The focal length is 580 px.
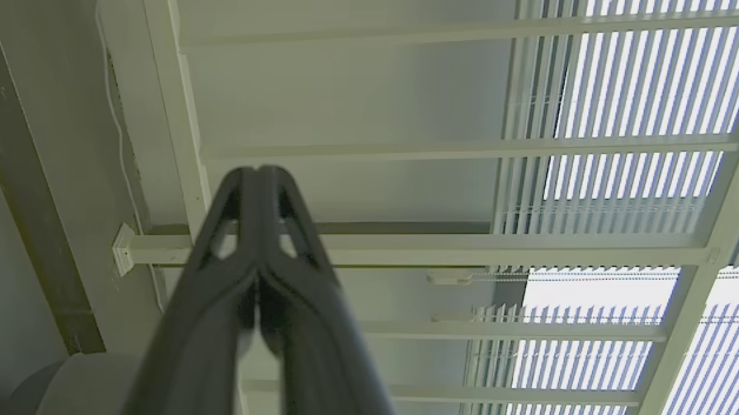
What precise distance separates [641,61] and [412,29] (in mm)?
384

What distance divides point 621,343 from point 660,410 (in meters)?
0.160

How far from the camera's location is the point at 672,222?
45.14 inches

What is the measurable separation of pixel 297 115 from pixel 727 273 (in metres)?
0.899

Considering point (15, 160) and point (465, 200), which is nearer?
point (15, 160)

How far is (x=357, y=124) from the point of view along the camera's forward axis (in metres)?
1.141

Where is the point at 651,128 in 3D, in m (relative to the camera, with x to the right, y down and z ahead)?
(0.435, -0.128, 1.009)

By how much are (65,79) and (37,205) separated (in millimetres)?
194

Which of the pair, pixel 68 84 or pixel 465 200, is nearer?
pixel 68 84

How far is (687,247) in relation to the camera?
3.460 feet

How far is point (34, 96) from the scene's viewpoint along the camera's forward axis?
685 millimetres

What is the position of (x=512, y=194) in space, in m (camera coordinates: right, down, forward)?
(0.244, -0.026, 1.097)

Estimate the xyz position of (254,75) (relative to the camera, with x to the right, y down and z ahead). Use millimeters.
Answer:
(-214, -250, 1063)

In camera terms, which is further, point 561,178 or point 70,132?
point 561,178

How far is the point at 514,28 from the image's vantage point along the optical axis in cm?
80.3

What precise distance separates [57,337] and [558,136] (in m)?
0.885

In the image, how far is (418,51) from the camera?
1.052 metres

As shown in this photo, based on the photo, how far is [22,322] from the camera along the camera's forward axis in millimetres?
786

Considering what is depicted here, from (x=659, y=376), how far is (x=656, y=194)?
36.0 centimetres

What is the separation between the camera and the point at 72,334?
0.910 metres

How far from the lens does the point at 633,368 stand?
4.224ft
